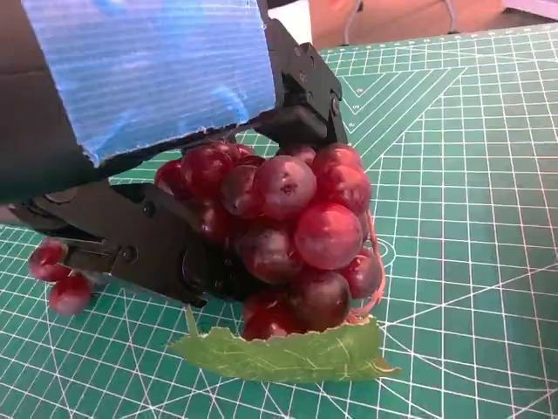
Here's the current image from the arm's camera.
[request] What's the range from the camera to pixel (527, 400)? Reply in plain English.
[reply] From the lens, pixel (527, 400) is about 3.9 in away.
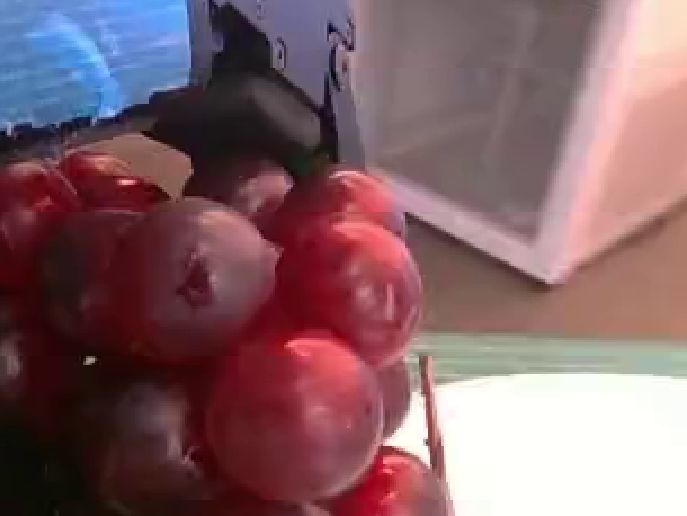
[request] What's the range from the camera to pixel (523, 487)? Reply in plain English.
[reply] From the lens, pixel (523, 487) is about 12.7 in away.
